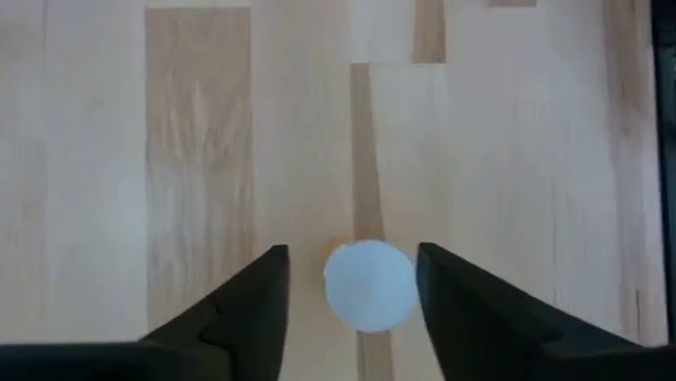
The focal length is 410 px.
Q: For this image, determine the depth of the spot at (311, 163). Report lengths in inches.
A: The depth is 7.1 inches.
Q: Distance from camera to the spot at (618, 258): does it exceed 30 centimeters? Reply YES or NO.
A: NO
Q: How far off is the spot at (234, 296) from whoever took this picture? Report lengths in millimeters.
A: Roughly 74 millimeters from the viewpoint.
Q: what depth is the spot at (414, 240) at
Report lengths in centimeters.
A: The depth is 18.4 centimeters.
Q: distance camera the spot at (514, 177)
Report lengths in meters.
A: The depth is 0.190 meters.
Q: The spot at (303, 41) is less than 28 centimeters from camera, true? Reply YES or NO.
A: YES
